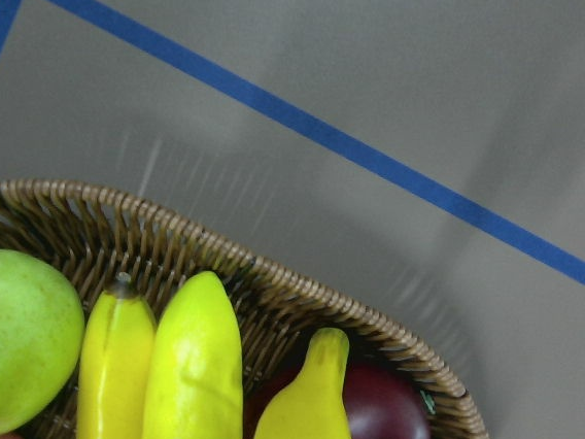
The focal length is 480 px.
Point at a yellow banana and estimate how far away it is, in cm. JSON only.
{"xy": [118, 337], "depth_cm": 18.6}
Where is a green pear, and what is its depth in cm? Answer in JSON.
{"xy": [4, 314], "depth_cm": 17.1}
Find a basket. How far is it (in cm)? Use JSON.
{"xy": [96, 232], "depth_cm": 21.1}
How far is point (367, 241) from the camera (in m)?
0.231
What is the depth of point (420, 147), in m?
0.223
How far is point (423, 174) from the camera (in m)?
0.225
